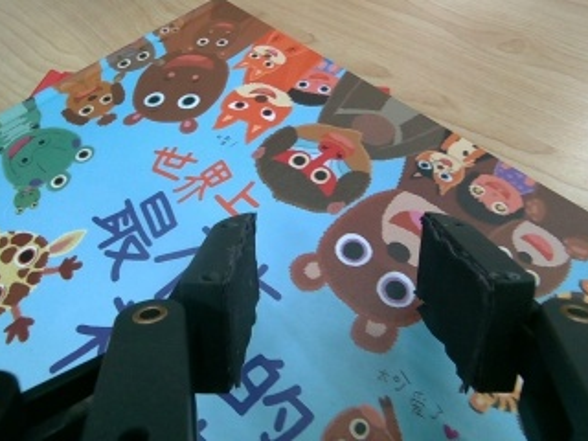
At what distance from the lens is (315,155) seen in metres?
0.151

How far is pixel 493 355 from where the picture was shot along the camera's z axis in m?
0.068

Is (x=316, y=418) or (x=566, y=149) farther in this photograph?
(x=566, y=149)

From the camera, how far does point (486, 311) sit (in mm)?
66

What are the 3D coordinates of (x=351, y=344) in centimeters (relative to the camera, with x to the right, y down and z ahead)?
(1.6, 3.5, 11.2)

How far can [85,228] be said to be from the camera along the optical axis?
142mm

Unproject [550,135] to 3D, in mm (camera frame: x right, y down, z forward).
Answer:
(114, -38, 173)

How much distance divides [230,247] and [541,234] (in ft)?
0.339

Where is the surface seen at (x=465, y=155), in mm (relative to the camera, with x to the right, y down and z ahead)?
(63, -24, 144)

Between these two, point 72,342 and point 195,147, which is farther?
point 195,147

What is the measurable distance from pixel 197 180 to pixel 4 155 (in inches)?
3.36

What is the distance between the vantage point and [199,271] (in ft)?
0.228

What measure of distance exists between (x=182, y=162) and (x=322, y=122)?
0.187ft

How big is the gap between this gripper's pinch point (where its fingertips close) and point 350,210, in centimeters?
2.7

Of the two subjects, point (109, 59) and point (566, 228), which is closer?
point (566, 228)

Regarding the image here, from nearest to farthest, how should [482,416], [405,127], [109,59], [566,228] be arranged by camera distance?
[482,416] → [566,228] → [405,127] → [109,59]

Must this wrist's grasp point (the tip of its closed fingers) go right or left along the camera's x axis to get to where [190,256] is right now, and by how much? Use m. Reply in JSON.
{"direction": "left", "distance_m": 0.046}

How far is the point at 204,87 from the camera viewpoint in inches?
7.00

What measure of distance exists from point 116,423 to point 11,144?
167 millimetres

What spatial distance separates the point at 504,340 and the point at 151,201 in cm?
12.1

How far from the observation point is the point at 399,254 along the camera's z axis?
126 mm

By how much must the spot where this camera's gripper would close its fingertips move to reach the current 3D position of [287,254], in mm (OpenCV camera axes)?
(-14, 5, 17)

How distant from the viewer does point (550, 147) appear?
0.169 meters

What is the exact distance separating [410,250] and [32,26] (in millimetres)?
277

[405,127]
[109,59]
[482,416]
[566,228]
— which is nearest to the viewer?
[482,416]

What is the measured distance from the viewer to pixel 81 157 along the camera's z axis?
0.530 feet

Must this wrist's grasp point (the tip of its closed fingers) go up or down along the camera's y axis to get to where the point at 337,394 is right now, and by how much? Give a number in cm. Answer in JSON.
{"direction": "down", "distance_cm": 4.0}
